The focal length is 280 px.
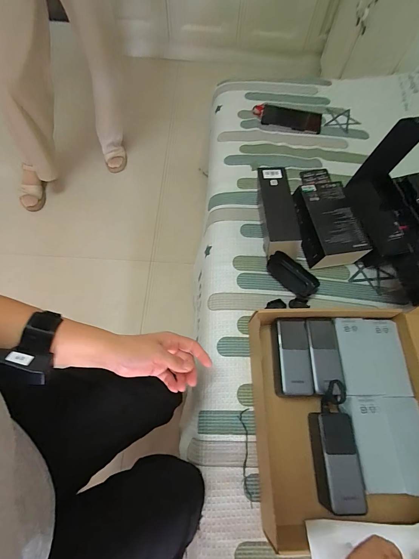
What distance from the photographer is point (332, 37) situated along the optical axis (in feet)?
4.701

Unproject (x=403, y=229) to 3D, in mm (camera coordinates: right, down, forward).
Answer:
(388, -100, 565)

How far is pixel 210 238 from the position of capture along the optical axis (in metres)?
0.655

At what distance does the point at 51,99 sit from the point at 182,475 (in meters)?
1.151

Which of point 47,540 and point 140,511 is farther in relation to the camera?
point 140,511

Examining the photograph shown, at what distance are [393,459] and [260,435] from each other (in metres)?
0.197

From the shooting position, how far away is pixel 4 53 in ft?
2.595

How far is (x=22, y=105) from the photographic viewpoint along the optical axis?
92.5 cm

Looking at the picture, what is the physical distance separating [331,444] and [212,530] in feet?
0.727

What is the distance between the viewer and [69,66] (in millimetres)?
1027

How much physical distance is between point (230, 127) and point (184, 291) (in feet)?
1.875

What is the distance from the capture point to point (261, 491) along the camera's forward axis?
0.443 m

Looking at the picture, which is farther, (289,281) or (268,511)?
(289,281)

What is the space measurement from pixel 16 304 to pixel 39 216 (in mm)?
1774

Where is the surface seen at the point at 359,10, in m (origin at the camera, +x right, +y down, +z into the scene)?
(0.566, -1.019, 1.068)

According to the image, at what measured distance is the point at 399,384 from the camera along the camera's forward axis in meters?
0.472

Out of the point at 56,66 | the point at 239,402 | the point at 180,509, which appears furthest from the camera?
the point at 56,66

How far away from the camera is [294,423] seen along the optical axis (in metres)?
0.482

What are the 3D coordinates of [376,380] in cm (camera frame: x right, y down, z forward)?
(27.9, 16.9, 47.1)

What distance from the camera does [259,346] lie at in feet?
1.691

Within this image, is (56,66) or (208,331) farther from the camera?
(56,66)

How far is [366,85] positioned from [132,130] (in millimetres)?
924

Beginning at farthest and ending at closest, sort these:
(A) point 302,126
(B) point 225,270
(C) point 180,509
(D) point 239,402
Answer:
(A) point 302,126 → (B) point 225,270 → (D) point 239,402 → (C) point 180,509
